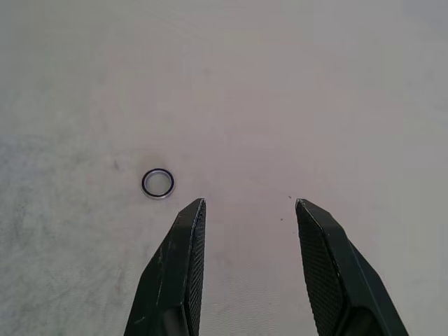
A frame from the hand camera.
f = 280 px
<question>depth from camera for the washer at (x=157, y=183)
Roughly is fine.</question>
<answer>approximately 7 in</answer>
